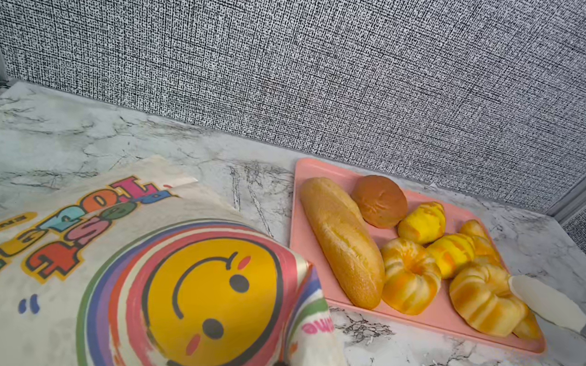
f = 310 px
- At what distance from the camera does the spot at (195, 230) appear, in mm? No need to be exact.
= 139
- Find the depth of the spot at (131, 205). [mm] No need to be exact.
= 164
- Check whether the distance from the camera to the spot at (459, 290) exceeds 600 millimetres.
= Nope
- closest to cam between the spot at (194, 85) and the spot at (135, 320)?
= spot at (135, 320)
